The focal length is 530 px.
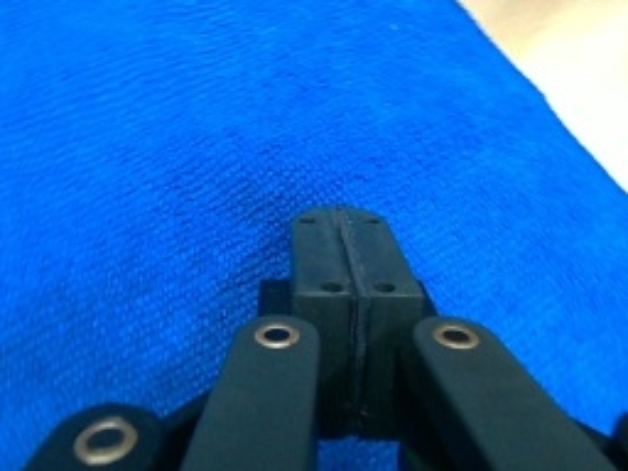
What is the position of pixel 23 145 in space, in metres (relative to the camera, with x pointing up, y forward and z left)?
(0.021, 0.119, 0.068)

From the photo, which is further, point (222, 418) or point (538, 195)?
point (538, 195)

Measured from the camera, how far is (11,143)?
4.67 inches

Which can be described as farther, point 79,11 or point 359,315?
point 79,11

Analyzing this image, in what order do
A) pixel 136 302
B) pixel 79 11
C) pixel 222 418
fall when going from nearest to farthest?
pixel 222 418 < pixel 136 302 < pixel 79 11

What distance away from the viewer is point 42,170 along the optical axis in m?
0.12

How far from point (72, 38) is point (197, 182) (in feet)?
0.17

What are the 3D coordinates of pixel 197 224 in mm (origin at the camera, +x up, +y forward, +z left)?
(3, 123, 27)

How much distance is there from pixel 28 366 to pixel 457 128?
122mm

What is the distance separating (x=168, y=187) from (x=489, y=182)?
0.09 meters

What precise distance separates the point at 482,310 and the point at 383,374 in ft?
0.19

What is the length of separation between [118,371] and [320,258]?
1.97 inches

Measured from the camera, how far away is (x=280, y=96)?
5.82 inches

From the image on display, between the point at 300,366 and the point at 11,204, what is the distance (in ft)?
0.28

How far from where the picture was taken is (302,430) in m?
0.06

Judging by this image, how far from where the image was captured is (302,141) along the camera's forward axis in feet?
0.47

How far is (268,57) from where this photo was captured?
150 mm

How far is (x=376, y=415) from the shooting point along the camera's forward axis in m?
0.08

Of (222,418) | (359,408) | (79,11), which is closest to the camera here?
(222,418)

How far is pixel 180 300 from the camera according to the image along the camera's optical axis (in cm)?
11.6

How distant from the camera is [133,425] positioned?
0.06 m

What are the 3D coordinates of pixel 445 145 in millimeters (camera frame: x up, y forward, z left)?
(25, 150, -36)

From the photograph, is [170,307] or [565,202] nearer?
[170,307]
